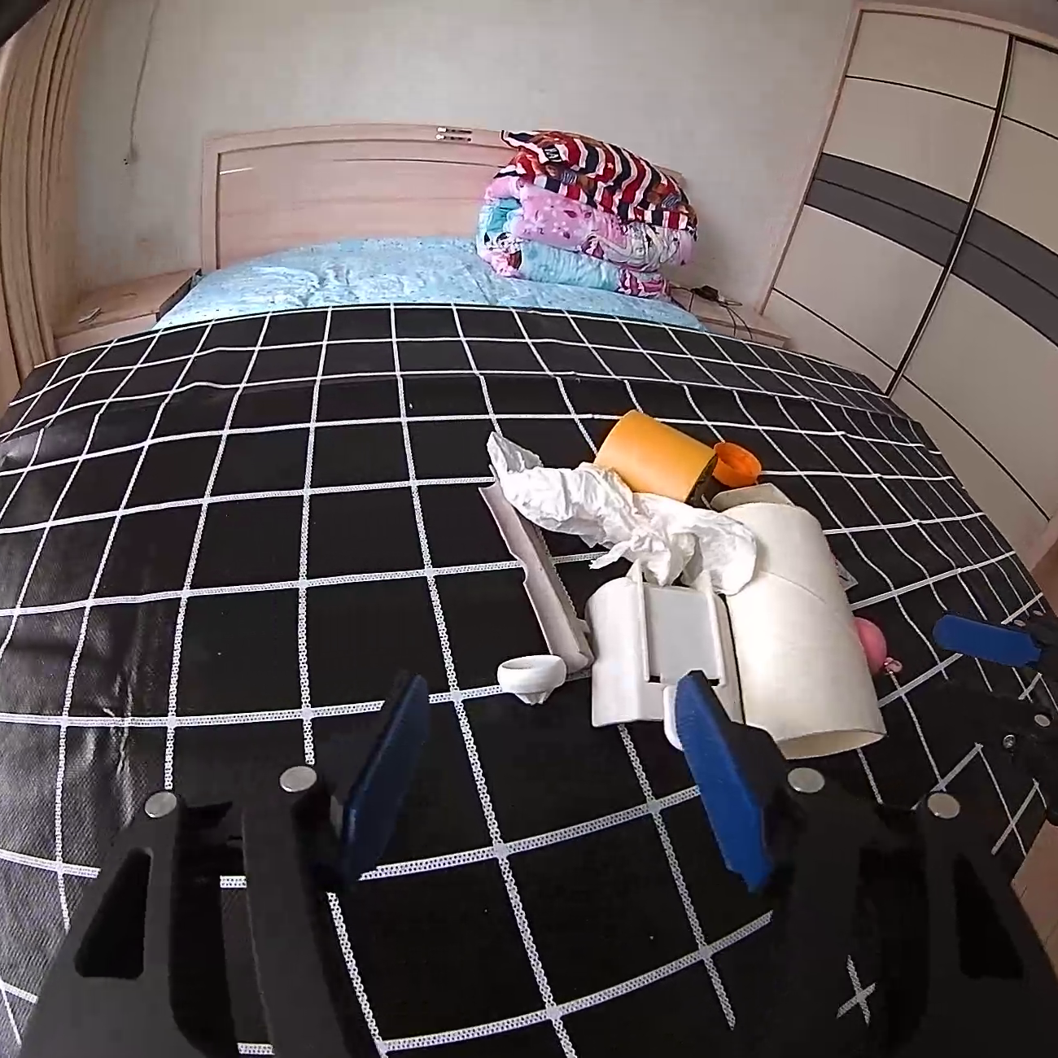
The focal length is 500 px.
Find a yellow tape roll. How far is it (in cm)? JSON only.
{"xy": [653, 456], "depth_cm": 19.3}
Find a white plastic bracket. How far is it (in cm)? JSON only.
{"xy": [653, 652], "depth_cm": 15.7}
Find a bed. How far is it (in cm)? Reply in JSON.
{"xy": [131, 505], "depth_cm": 16.8}
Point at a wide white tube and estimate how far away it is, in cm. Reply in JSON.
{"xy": [799, 619], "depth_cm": 15.9}
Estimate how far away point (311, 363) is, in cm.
26.9
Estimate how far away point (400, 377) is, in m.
0.275
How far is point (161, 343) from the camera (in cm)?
26.2
